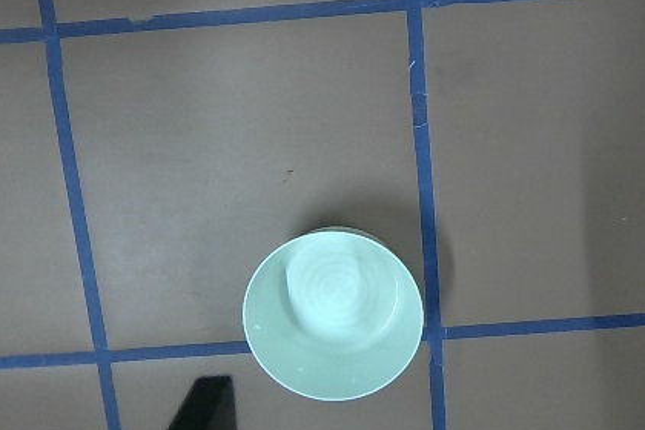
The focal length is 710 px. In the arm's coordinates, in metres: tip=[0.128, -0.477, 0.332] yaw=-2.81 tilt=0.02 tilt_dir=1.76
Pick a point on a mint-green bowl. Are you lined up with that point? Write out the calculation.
Mint-green bowl: at (332, 310)
Where the gripper would land: (417, 157)
Gap right in the picture ≈ -0.063 m
Gap up in the picture ≈ -0.110 m
Picture right, in the arm's axes = (cos(yaw), sin(yaw)) = (cos(-2.81), sin(-2.81)) = (-0.946, -0.326)
Picture up, in the arm's axes = (-sin(yaw), cos(yaw)) = (0.326, -0.946)
Move = gap right * picture right + gap up * picture up = -0.063 * (-0.946, -0.326) + (-0.110) * (0.326, -0.946) = (0.024, 0.125) m
New position = tip + move = (0.128, -0.477) + (0.024, 0.125) = (0.152, -0.352) m
Distance to move = sqrt(0.024^2 + 0.125^2) = 0.127 m
Lined up (within 0.02 m)? 0.127 >= 0.02, so no
